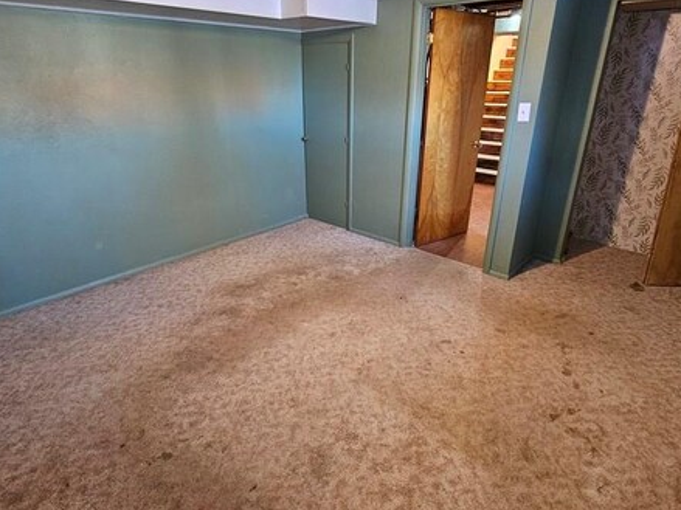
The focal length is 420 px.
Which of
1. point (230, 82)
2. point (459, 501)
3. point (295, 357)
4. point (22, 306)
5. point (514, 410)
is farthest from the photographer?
point (230, 82)

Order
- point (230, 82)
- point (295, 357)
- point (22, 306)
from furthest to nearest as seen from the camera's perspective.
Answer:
point (230, 82) > point (22, 306) > point (295, 357)

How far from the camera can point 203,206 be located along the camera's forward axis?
379 cm

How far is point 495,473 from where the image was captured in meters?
1.74

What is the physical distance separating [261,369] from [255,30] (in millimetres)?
2970

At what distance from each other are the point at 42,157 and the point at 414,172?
2852mm

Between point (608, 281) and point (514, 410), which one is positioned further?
point (608, 281)

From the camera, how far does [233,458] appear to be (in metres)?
1.80

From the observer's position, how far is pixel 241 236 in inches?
165

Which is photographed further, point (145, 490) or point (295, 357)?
point (295, 357)

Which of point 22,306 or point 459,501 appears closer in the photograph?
point 459,501

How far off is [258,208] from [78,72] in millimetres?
1895

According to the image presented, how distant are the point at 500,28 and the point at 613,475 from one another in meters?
6.28

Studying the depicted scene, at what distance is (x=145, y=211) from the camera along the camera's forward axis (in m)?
3.41

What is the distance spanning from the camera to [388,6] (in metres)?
3.37

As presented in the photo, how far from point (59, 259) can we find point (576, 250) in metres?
4.33

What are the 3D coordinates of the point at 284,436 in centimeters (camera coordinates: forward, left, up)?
(191, 26, -82)

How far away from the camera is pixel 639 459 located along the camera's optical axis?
71.0 inches

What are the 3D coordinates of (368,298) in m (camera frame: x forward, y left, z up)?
(3.09, -0.20, -0.32)

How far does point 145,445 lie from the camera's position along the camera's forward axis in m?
1.86

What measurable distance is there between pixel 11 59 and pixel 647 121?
15.8 feet

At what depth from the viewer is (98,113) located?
2959mm

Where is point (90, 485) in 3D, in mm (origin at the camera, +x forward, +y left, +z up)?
(1676, 1003, -925)
